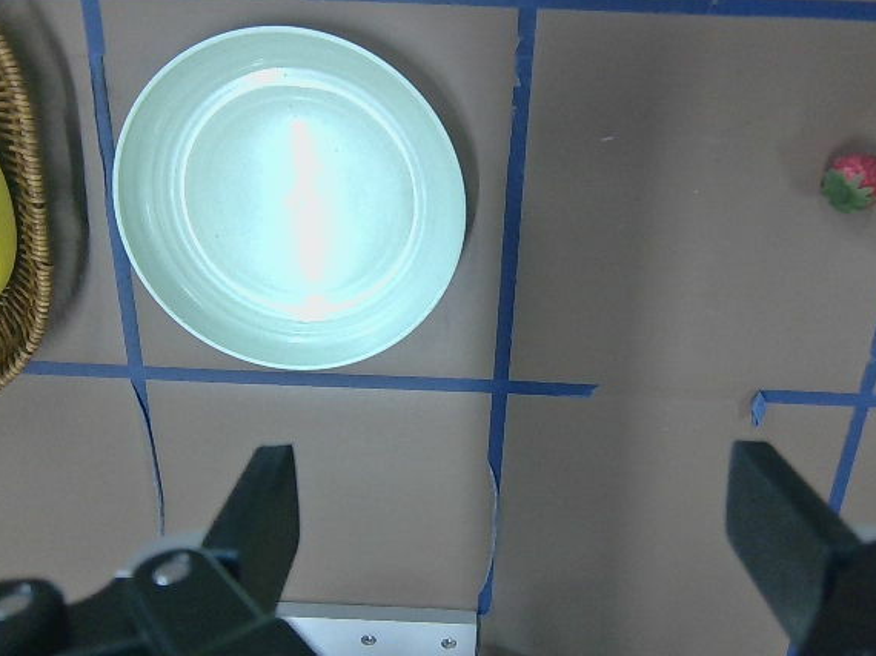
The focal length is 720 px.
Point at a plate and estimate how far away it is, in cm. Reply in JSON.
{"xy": [288, 186], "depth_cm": 41.7}
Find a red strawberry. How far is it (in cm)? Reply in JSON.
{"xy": [855, 180], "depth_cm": 39.0}
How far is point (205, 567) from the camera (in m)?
0.101
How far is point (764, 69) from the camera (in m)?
0.397
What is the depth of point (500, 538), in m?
0.514
